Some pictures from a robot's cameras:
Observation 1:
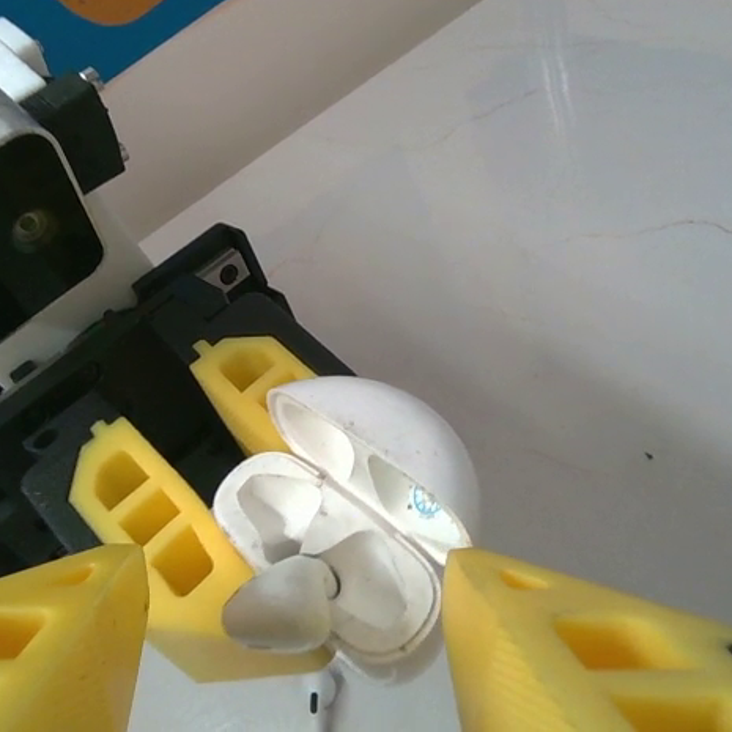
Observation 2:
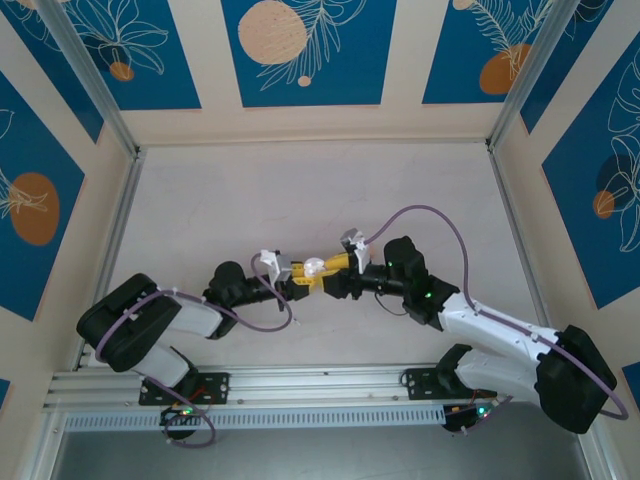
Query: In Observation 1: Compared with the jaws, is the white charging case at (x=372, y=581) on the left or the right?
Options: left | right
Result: right
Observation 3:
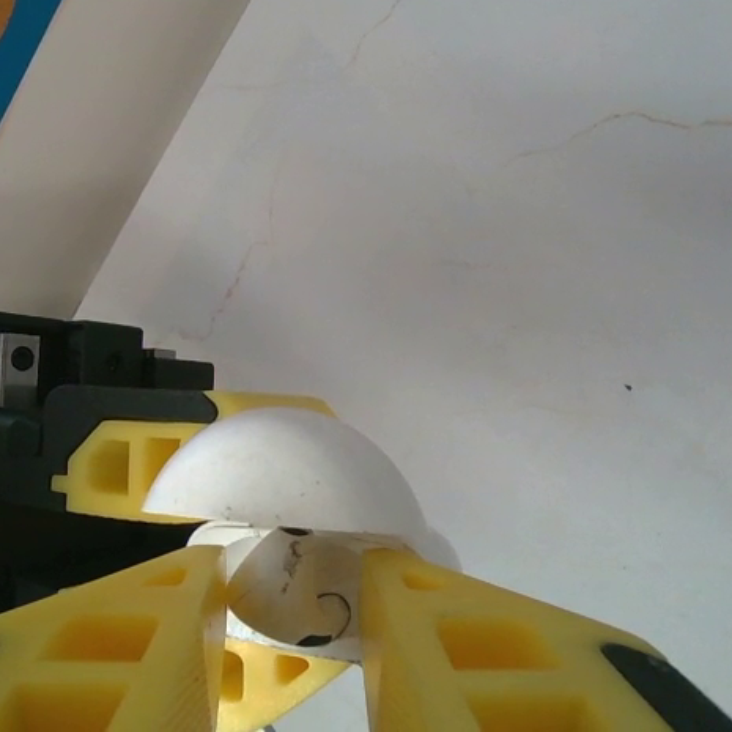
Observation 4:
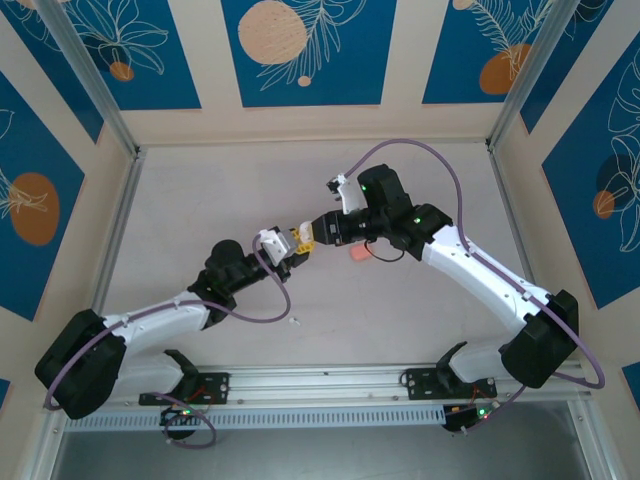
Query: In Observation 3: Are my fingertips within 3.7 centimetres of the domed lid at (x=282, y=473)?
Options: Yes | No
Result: Yes
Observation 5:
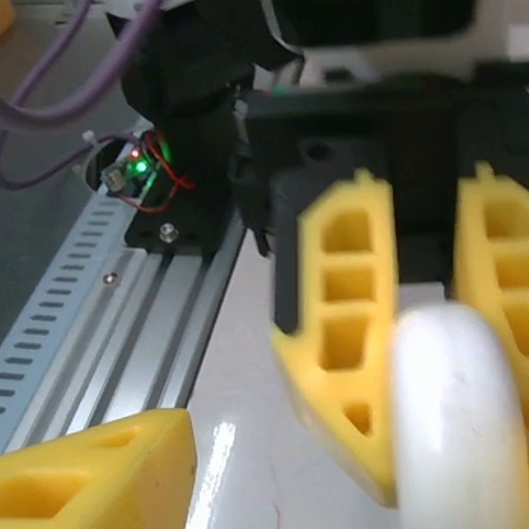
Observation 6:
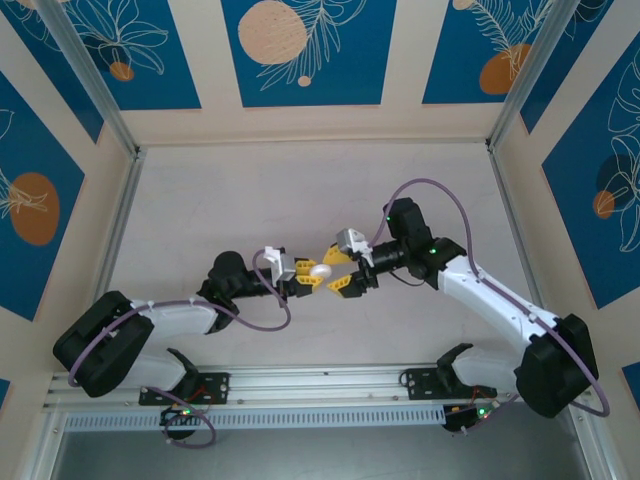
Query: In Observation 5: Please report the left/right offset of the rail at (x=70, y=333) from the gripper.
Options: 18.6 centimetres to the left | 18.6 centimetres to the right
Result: 18.6 centimetres to the left
